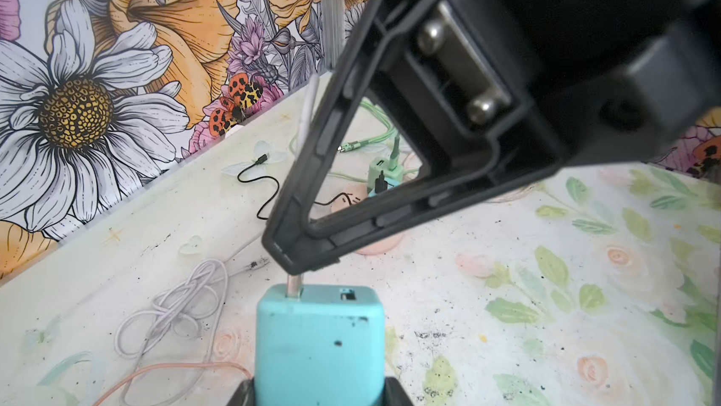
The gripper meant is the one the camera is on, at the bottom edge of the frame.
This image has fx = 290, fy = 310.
Q: For alignment with the USB plug at pixel (294, 289), what lateral step should the arm take?
A: Left 0.007m.
Q: Tell me if the spare port at pixel (347, 293) is further right than the fingers.
A: Yes.
Q: Along the direction of approach, how far does the spare port at pixel (347, 293) lie ahead of the tips?
A: About 0.016m.
Q: how much do we translate the arm in the plane at right angles to the fingers to target the teal charger block at pixel (319, 342)
A: Right 0.001m, up 0.022m.
Q: Along the gripper's forward direction, how far do the fingertips have left to the USB plug at pixel (294, 289)?
A: About 0.013m.
